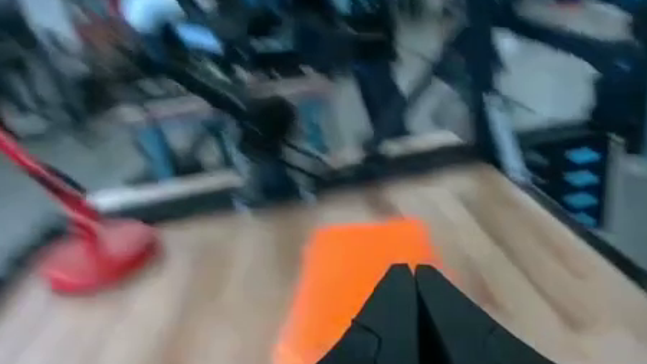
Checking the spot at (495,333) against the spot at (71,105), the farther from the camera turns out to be the spot at (71,105).
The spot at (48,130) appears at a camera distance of 4338 millimeters.
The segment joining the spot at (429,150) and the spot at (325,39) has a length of 361 millimeters.
